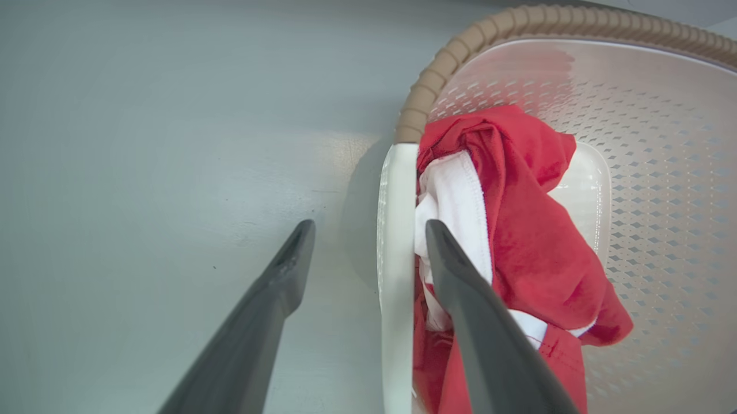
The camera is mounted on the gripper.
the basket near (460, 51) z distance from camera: 3.8 inches
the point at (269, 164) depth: 9.2 inches
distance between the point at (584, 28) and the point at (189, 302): 11.6 inches
